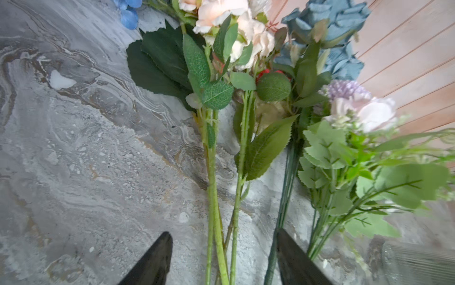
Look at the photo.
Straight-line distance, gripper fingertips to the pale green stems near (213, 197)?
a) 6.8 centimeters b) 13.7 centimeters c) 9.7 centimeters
a
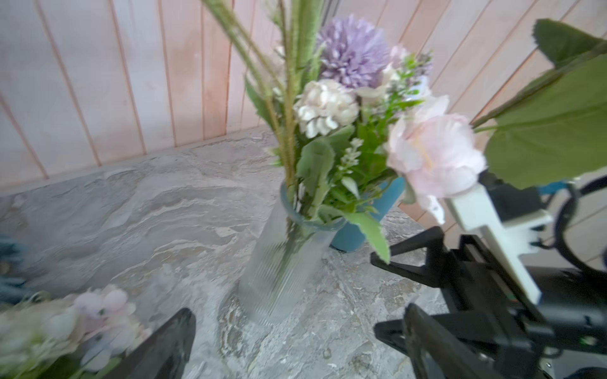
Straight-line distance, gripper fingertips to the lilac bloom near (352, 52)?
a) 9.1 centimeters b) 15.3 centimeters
b
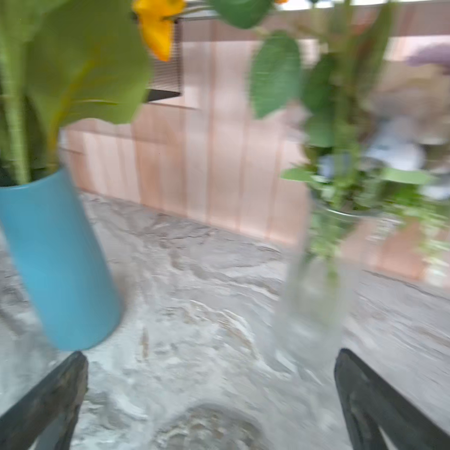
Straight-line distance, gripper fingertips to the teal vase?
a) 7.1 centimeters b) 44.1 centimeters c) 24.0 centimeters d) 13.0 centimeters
c
